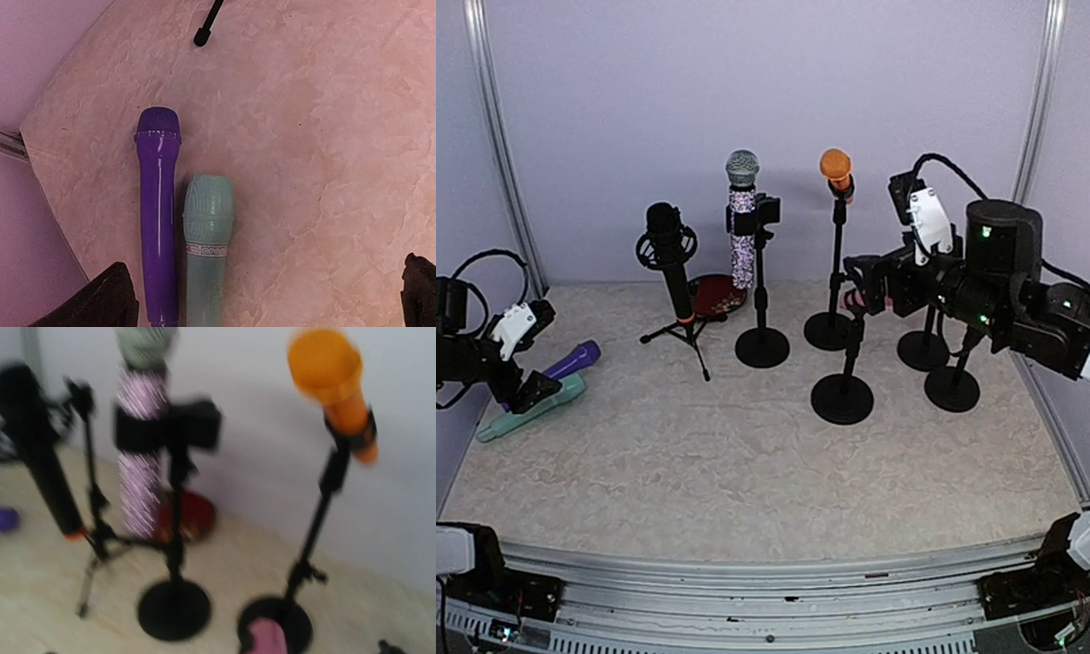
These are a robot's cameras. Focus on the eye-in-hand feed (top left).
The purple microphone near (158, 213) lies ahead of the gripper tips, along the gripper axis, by 0.15 m.
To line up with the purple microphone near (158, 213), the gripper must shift left.
